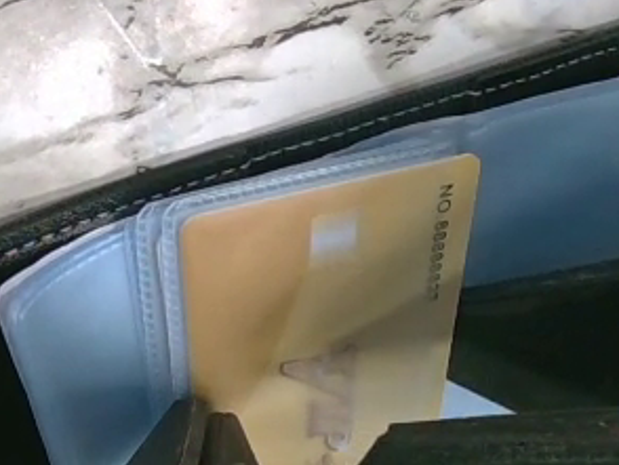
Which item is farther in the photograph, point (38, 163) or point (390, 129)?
point (390, 129)

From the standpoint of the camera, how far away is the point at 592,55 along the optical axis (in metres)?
0.162

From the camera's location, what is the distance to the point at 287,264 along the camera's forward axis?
0.457 ft

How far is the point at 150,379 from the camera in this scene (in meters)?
0.137

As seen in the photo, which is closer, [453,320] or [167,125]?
[167,125]

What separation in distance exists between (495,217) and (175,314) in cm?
6.6

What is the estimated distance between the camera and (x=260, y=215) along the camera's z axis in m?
0.132

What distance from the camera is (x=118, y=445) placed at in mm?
139

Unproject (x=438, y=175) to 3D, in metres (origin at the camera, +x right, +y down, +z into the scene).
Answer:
(0.022, -0.009, 0.146)

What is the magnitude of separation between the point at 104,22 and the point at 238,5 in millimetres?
20

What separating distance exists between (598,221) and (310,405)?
71mm

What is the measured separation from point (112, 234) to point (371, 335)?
0.186 ft

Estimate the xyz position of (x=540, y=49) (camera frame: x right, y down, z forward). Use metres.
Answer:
(0.042, -0.033, 0.159)

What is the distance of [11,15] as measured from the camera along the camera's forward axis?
0.350ft

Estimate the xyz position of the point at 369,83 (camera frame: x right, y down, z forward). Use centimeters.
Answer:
(1.0, -2.4, 14.2)

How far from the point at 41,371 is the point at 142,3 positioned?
2.23 inches

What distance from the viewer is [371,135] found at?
0.144 m

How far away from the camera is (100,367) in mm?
131

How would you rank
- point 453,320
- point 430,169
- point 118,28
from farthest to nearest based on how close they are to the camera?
1. point 453,320
2. point 430,169
3. point 118,28

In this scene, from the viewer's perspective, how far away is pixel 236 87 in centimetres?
12.9

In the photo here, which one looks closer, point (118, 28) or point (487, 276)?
point (118, 28)

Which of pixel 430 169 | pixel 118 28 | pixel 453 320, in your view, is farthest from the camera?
pixel 453 320

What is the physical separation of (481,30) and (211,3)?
0.052 metres
